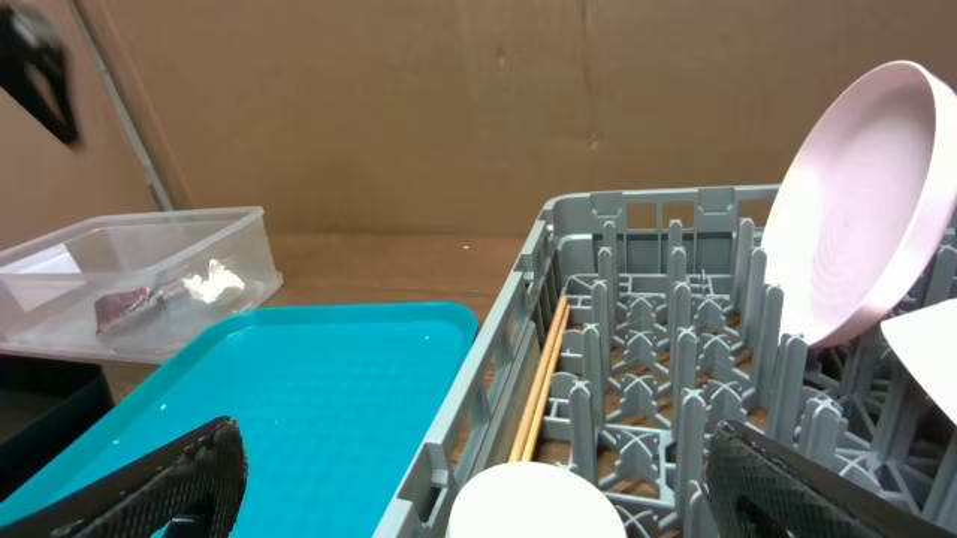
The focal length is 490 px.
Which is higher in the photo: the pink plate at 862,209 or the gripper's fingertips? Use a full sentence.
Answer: The pink plate at 862,209 is higher in the photo.
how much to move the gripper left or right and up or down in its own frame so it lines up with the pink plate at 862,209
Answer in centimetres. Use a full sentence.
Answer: To line the gripper up with the pink plate at 862,209 in its own frame, it should move 24.5 centimetres to the right and 2.2 centimetres down.
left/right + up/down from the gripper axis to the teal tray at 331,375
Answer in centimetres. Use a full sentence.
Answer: The sideways and vertical offset from the gripper's axis to the teal tray at 331,375 is 13.0 centimetres to the left and 19.9 centimetres down.
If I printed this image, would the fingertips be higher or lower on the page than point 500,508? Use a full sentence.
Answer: The fingertips are higher in the image.
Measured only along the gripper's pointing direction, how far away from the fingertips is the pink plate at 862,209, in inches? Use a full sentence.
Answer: Along the tool axis, the pink plate at 862,209 sits beyond the tool tip by 8.8 inches.
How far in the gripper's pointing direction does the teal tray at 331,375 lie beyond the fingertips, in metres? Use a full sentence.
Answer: The approach depth from the fingertips to the teal tray at 331,375 is about 0.283 metres.
